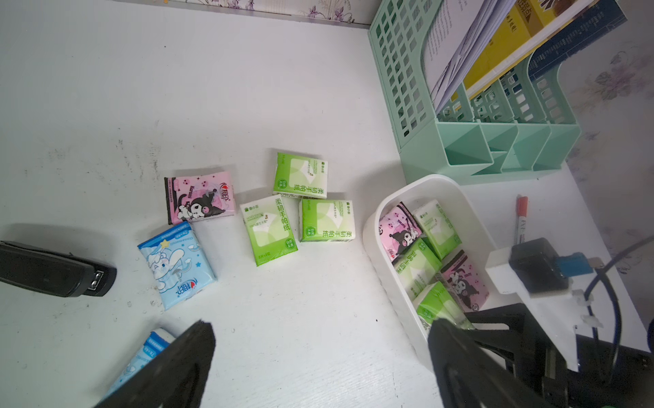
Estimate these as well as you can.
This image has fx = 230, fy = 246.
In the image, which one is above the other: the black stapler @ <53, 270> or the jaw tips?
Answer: the black stapler @ <53, 270>
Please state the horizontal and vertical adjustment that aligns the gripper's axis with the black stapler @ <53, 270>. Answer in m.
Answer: left: 0.246 / down: 0.060
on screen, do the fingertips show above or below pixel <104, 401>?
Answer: above
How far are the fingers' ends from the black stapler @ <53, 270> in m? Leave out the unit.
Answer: 0.271
